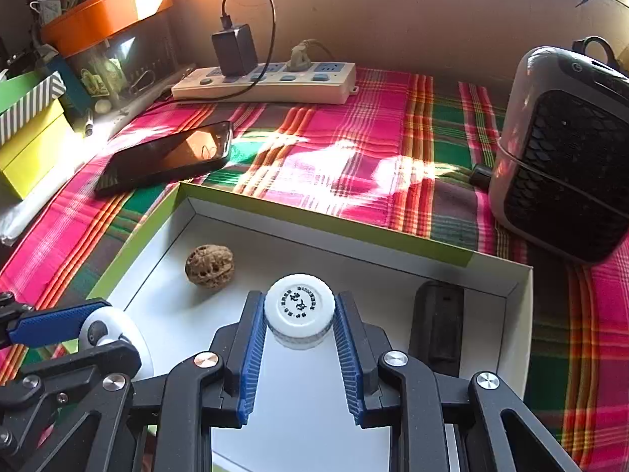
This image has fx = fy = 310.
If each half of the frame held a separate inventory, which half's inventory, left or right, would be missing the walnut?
Right
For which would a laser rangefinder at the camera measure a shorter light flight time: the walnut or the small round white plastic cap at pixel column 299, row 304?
The small round white plastic cap
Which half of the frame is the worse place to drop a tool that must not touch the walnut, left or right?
Left
